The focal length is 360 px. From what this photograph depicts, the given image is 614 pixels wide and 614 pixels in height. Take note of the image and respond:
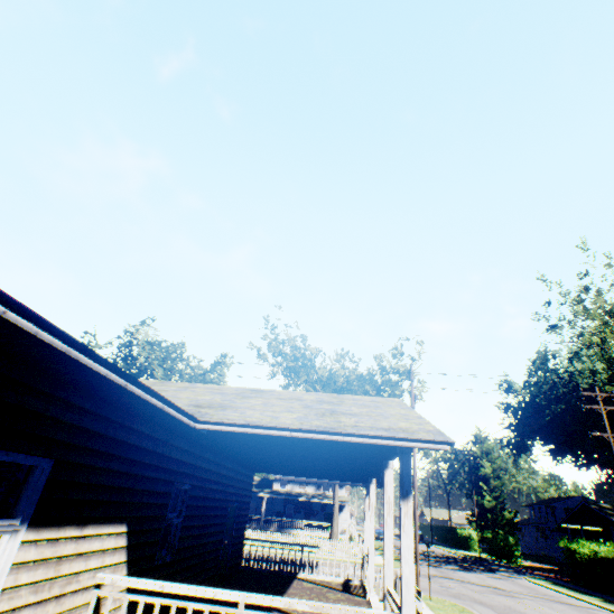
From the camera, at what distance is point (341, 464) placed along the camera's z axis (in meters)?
9.99

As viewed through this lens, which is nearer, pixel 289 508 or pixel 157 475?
pixel 157 475

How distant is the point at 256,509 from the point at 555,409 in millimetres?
51130

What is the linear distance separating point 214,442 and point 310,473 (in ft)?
20.6

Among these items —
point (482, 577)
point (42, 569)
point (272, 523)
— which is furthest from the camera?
point (272, 523)

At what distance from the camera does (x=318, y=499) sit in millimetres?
41925

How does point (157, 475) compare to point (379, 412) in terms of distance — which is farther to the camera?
point (379, 412)

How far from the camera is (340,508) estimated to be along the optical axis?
45634mm

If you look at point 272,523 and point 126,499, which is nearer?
point 126,499

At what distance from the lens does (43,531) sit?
4676mm

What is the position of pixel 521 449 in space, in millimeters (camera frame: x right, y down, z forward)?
(43217, 29202, 70212)

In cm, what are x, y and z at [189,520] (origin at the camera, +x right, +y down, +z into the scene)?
(-299, 554, 912)

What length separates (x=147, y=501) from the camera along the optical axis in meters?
7.11

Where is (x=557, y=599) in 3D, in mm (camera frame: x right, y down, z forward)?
(14690, 17305, 20151)

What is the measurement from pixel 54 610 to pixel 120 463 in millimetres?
1973

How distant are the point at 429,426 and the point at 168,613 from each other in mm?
7090

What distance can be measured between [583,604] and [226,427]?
26.5 meters

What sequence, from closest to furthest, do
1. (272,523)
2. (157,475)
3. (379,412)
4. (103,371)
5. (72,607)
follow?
(103,371)
(72,607)
(157,475)
(379,412)
(272,523)

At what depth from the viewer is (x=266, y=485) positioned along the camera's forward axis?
49306 millimetres

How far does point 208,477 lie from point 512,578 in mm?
30362

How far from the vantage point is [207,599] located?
9.14 meters

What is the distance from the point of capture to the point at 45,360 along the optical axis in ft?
13.4

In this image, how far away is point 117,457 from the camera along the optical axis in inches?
241
